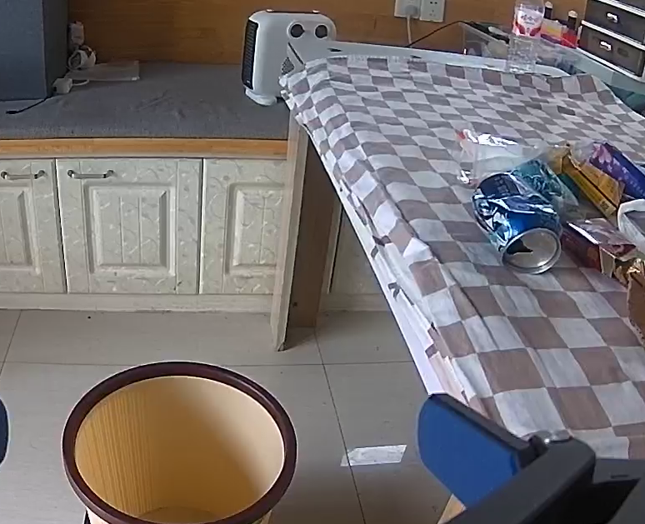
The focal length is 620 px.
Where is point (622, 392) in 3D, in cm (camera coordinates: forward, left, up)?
(39.3, -21.2, -8.9)

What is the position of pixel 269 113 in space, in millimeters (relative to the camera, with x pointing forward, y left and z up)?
(1487, 124, 361)

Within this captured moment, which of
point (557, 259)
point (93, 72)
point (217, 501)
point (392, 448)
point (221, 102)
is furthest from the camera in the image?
point (93, 72)

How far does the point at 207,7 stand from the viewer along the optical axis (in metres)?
1.737

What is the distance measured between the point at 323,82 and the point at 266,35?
54.9cm

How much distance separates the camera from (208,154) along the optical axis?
53.76 inches

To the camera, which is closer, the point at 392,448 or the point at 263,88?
the point at 392,448

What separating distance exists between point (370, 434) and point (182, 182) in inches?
28.28

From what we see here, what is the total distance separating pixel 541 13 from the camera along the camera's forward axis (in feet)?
3.616

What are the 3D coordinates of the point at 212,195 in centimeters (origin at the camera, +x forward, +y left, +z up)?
(145.1, 26.0, 15.8)

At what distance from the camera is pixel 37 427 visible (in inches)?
46.95

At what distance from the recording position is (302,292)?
1553 mm

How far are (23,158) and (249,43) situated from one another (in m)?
0.620

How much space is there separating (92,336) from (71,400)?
0.770ft

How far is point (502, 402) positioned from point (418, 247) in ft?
0.613

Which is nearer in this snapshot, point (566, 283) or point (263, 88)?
point (566, 283)

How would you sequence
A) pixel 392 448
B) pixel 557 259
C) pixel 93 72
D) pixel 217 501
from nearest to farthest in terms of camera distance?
pixel 557 259 → pixel 217 501 → pixel 392 448 → pixel 93 72

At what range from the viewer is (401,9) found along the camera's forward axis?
6.103 feet

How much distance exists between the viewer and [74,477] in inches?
21.49

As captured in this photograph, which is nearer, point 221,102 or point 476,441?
point 476,441

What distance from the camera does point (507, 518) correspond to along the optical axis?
78 mm

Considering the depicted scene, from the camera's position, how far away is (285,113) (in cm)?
149.9

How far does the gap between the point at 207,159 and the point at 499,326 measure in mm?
1059
